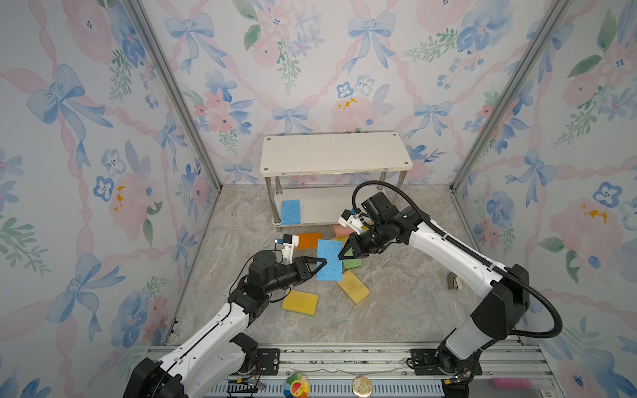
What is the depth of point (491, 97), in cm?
92.5
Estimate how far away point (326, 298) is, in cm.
88.3
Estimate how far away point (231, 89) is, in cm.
90.4
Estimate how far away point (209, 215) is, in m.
1.180
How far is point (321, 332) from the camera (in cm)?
81.4
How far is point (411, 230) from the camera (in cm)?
54.8
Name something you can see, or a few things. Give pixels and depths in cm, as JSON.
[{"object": "round gold badge", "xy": [362, 386], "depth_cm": 71.2}, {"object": "white two-tier metal shelf", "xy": [356, 151], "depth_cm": 85.6}, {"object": "aluminium front rail", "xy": [331, 368], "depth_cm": 74.8}, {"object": "colourful flower toy", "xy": [297, 385], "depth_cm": 70.3}]
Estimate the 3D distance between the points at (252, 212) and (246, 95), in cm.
48.8
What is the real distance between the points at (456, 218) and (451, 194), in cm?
16.8
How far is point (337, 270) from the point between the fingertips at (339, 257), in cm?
4.0
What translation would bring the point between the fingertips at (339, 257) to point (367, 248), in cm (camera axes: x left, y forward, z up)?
-6.9, -7.3, 3.8
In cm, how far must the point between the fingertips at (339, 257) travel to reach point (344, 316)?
24.2
